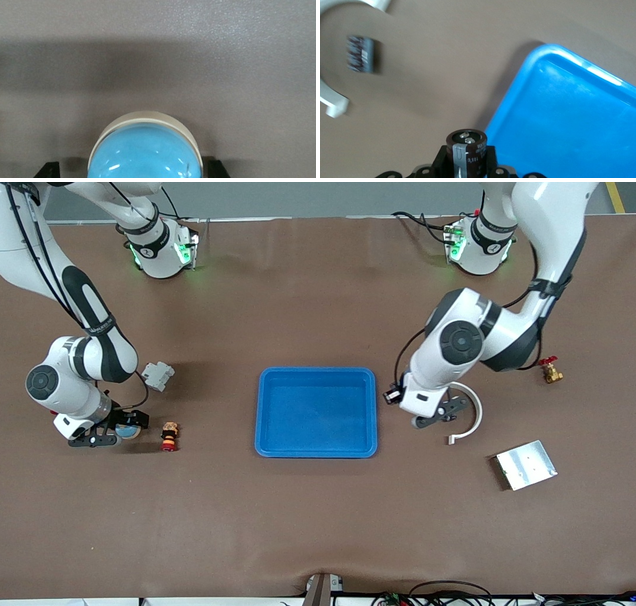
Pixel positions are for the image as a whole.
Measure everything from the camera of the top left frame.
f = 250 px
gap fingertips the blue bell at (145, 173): 2.1 in
